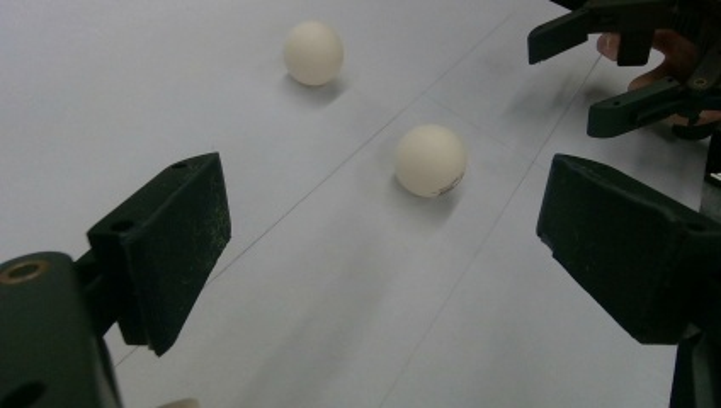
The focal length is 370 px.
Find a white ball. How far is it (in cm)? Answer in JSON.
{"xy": [431, 157], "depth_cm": 18.9}
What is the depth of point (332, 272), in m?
0.180
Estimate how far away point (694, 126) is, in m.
0.272
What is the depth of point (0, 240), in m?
0.162
